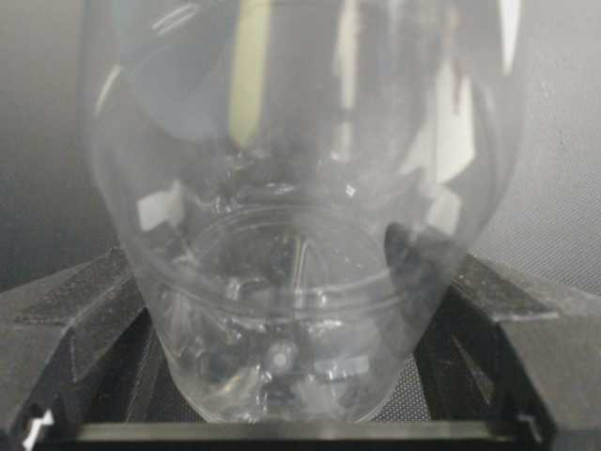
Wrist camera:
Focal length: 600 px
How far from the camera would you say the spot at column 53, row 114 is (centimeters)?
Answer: roughly 26.5 cm
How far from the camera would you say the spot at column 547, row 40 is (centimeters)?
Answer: roughly 31.0 cm
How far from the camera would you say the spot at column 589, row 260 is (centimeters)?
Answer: roughly 24.6 cm
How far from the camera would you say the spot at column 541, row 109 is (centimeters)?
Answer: roughly 28.7 cm
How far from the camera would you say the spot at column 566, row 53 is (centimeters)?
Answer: roughly 30.7 cm
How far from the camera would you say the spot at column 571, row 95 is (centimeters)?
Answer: roughly 29.3 cm
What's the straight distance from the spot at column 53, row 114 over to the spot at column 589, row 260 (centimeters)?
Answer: roughly 23.8 cm
